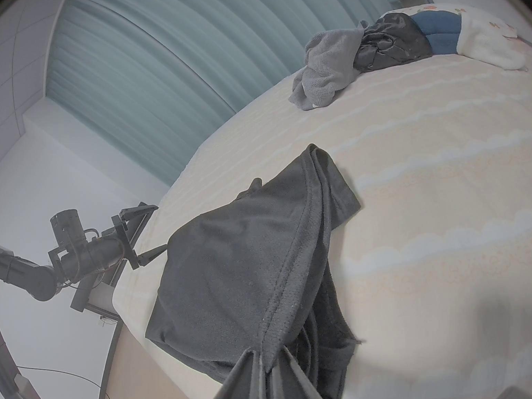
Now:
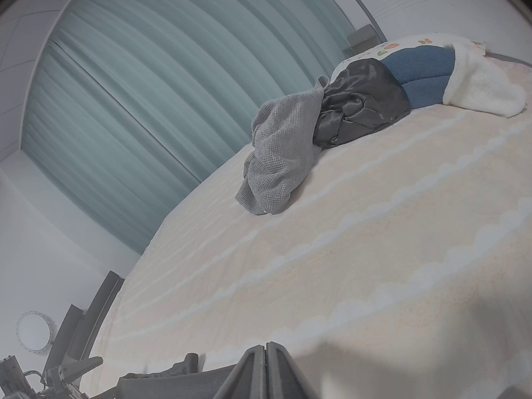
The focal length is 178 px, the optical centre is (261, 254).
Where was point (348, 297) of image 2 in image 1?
[371, 126]
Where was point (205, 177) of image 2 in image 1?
[241, 108]
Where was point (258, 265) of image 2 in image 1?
[310, 129]
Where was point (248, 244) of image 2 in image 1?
[300, 123]
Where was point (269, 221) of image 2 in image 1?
[316, 111]
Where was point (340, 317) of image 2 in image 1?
[366, 133]
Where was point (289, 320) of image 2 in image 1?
[334, 142]
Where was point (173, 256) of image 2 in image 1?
[222, 157]
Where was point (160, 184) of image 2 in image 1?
[195, 114]
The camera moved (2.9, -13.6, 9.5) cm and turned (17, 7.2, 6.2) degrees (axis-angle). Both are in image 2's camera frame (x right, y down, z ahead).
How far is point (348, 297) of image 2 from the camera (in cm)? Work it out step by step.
In image 1: (371, 126)
Lens distortion: too large to triangulate
Depth ≈ 11.5 cm
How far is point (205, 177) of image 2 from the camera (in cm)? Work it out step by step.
In image 1: (241, 108)
Lens distortion: too large to triangulate
Depth ≈ 148.0 cm
